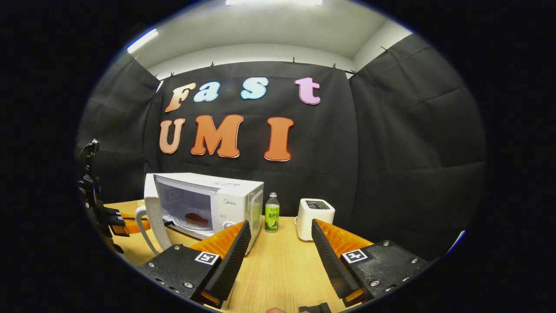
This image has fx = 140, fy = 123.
[INFO] point-to-point distance the white toaster @ (315,212)–the green-labelled bottle @ (272,212): 20cm
[INFO] distance camera to the white toaster @ (315,212): 48cm
[INFO] foreground pick, the green-labelled bottle @ (272,212) vs pixel (378,151): the green-labelled bottle @ (272,212)
[INFO] depth at the white microwave @ (226,202): 34cm
[INFO] estimated depth of pixel (170,114): 81cm
